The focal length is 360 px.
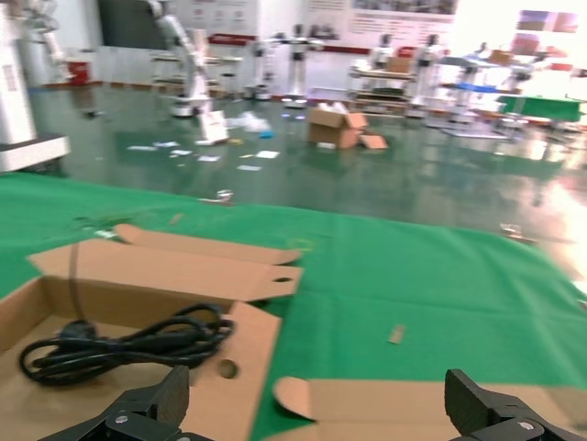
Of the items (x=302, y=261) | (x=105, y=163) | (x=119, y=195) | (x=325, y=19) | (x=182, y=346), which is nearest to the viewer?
(x=182, y=346)

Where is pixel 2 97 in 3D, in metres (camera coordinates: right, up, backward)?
(-1.811, 0.771, -2.195)

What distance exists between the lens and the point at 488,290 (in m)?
0.518

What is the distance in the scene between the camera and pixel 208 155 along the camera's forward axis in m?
3.429

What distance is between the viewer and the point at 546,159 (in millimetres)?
4025

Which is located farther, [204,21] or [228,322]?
[204,21]

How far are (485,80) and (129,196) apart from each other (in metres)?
5.132

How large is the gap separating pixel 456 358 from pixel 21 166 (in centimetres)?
291.6

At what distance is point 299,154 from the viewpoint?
364.2 cm

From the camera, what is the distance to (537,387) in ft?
1.213

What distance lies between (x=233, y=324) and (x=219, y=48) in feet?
19.140

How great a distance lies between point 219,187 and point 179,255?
7.584 feet

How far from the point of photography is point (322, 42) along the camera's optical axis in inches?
205.41

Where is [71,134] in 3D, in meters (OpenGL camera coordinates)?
(-2.298, 0.903, -3.644)

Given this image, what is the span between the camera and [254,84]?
219.86 inches

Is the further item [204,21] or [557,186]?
[204,21]

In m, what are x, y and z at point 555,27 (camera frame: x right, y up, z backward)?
(3.402, 2.561, -4.655)

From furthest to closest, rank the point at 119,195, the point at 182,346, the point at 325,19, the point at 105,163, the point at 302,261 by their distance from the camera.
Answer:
the point at 325,19 > the point at 105,163 > the point at 119,195 > the point at 302,261 > the point at 182,346

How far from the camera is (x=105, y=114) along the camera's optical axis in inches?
174.05

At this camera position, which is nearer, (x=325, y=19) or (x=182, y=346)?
(x=182, y=346)

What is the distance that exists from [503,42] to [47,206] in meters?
5.822

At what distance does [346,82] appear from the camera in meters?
5.393

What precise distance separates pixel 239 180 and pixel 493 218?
1967 millimetres
